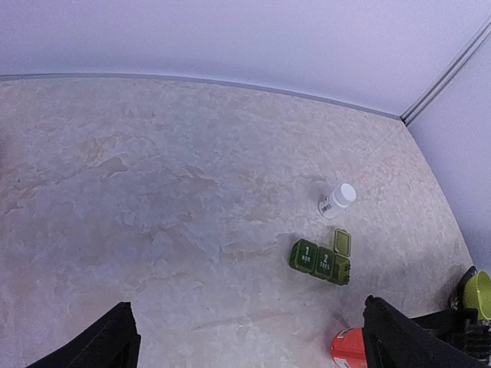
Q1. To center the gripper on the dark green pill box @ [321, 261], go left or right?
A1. Right.

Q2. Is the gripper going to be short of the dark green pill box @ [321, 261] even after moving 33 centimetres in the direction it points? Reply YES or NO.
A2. NO.

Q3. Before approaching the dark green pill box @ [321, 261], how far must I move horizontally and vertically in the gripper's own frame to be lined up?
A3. Right by 9.7 centimetres, then down by 14.9 centimetres.

